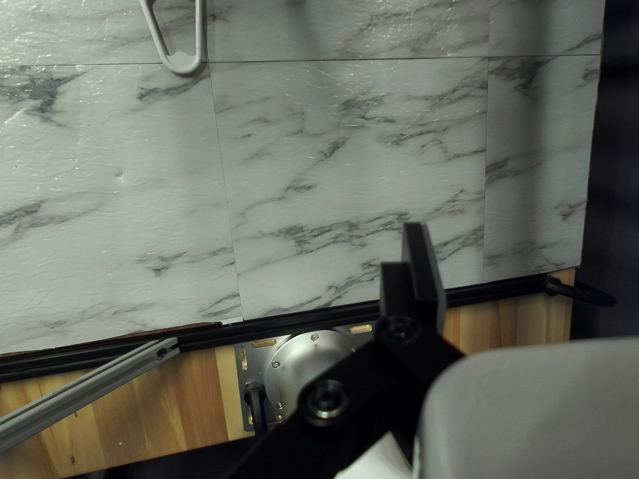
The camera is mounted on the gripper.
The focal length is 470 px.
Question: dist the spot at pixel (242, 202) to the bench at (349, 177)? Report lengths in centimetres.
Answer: 12.3 centimetres

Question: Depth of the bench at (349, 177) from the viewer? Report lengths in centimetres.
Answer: 54.0 centimetres

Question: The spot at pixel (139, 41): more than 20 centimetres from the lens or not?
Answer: yes

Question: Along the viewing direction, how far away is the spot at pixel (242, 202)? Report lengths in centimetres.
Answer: 52.1 centimetres

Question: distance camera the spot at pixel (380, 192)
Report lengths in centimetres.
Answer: 55.2 centimetres

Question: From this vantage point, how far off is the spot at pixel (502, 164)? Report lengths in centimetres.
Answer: 57.7 centimetres

